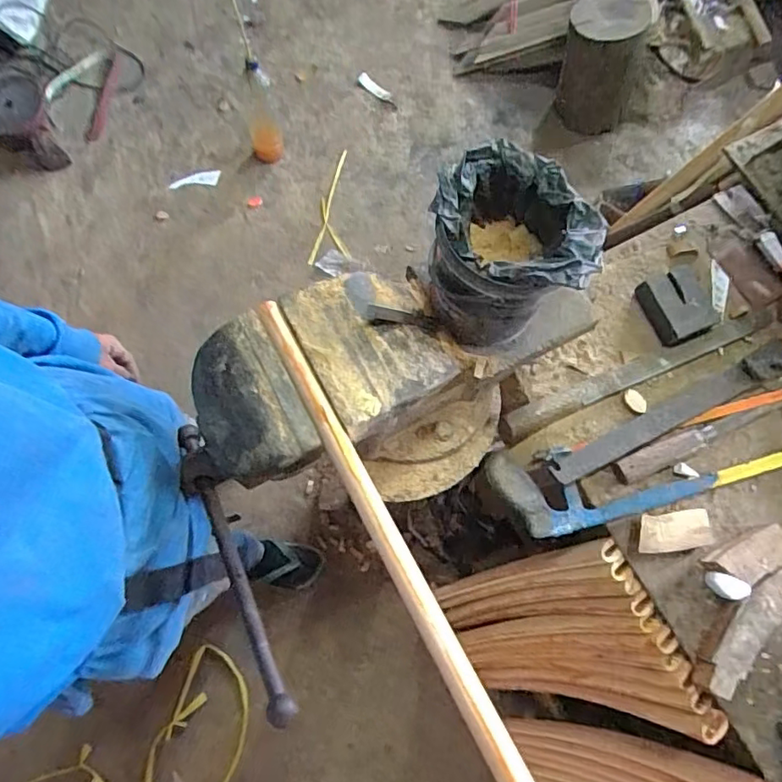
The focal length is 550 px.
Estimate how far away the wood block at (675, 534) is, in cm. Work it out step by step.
Opposite edges: (638, 535), (712, 527)
Physical size ~ 8.6 cm
Size in the image = sqrt((712 - 638)**2 + (535 - 527)**2) = 74 px
Depth = focal length * physical size / size in the image = 550 * 8.6 / 74 = 63.9 cm
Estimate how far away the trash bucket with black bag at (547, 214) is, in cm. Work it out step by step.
Opposite edges: (503, 139), (503, 343)
Physical size ~ 18.6 cm
Size in the image = 343 - 139 = 204 px
Depth = focal length * physical size / size in the image = 550 * 18.6 / 204 = 50.1 cm
